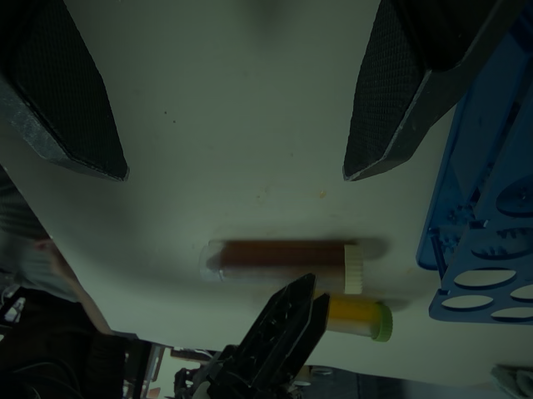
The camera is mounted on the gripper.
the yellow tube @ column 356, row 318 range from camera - 29 cm
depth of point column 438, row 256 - 19 cm
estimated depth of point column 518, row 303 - 18 cm
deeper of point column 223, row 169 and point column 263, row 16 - point column 223, row 169
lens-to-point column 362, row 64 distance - 8 cm
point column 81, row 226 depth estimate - 26 cm
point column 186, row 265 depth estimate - 29 cm
